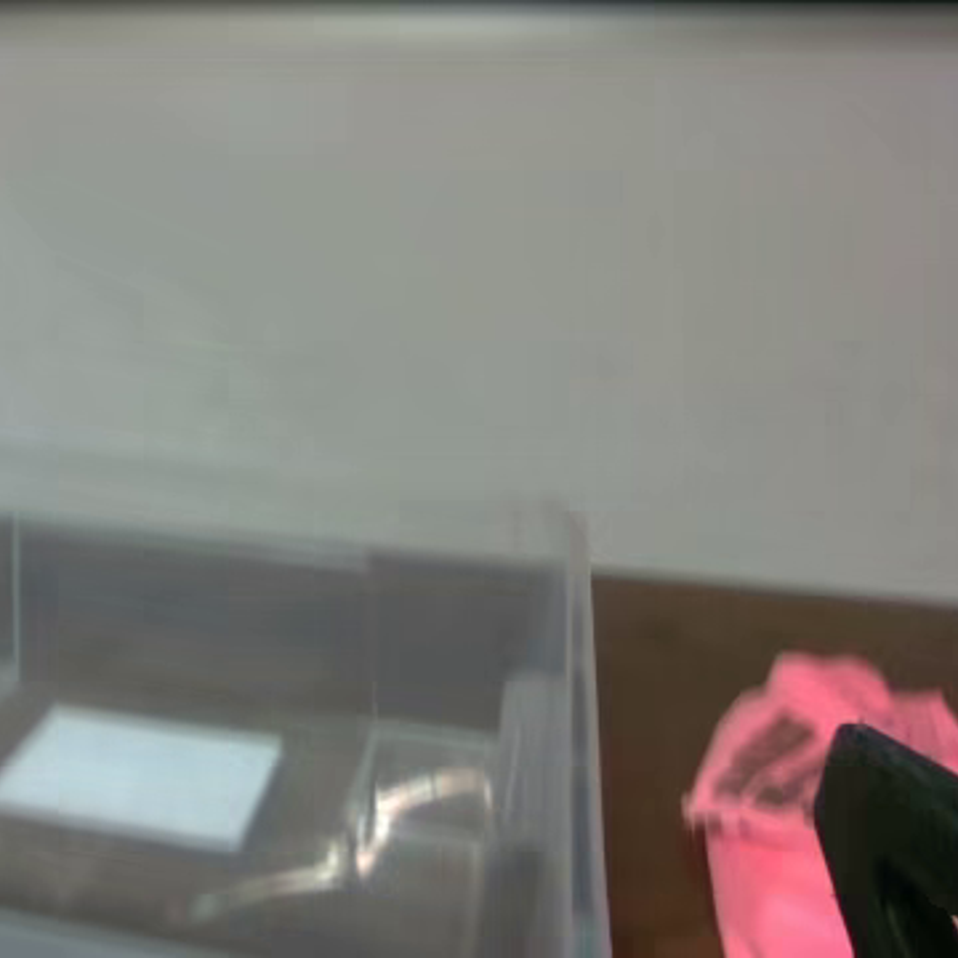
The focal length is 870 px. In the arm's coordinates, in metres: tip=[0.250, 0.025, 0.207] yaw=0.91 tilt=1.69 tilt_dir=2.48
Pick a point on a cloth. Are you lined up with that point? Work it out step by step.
Cloth: pixel (757, 783)
Where the gripper would land if lowered straight down: below the image
Gap right in the image ≈ 0.151 m
Gap up in the image ≈ 0.230 m
Image right, in the arm's axes = (cos(yaw), sin(yaw)) = (cos(0.91), sin(0.91)) = (0.614, 0.790)
Image up, in the arm's axes = (-sin(yaw), cos(yaw)) = (-0.790, 0.614)
Move = gap right × image right + gap up × image up = 0.151 × (0.614, 0.790) + 0.230 × (-0.790, 0.614) = (-0.089, 0.261) m
New position = tip + move = (0.250, 0.025) + (-0.089, 0.261) = (0.161, 0.286) m
Length of the move = √((-0.089)² + 0.261²) = 0.276 m
Lined up (within 0.02 m)? 0.276 ≥ 0.02, so no
